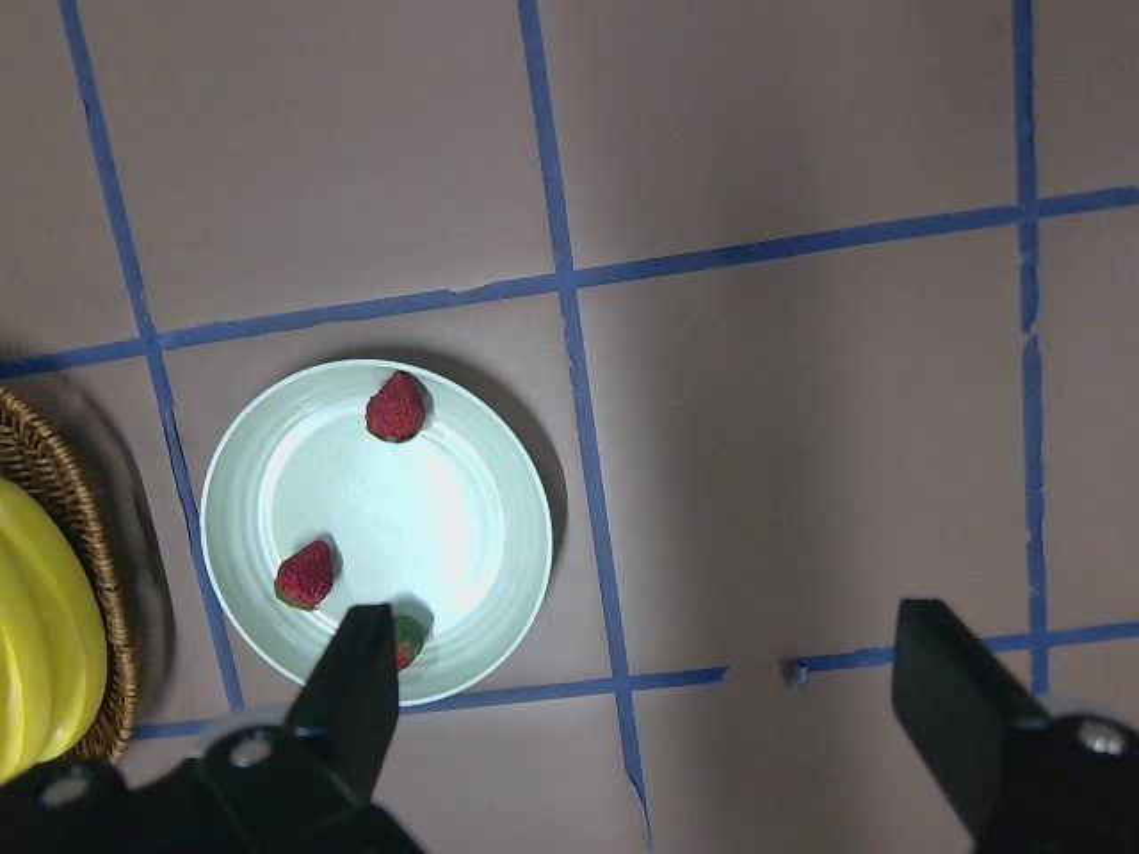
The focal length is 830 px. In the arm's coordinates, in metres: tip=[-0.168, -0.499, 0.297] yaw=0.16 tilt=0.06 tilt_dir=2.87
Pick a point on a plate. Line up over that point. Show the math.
Plate: at (433, 520)
Spot straight below the gripper: (645, 393)
Error right in the image: about -0.120 m
Error up in the image: about -0.071 m
Image right, in the arm's axes = (cos(yaw), sin(yaw)) = (cos(0.16), sin(0.16)) = (0.987, 0.159)
Image up, in the arm's axes = (-sin(yaw), cos(yaw)) = (-0.159, 0.987)
Move = error right * image right + error up * image up = -0.120 * (0.987, 0.159) + (-0.071) * (-0.159, 0.987) = (-0.107, -0.089) m
New position = tip + move = (-0.168, -0.499) + (-0.107, -0.089) = (-0.275, -0.588) m
Distance to move = sqrt((-0.107)^2 + (-0.089)^2) = 0.139 m
Already lined up (within 0.02 m)? 0.139 >= 0.02, so no
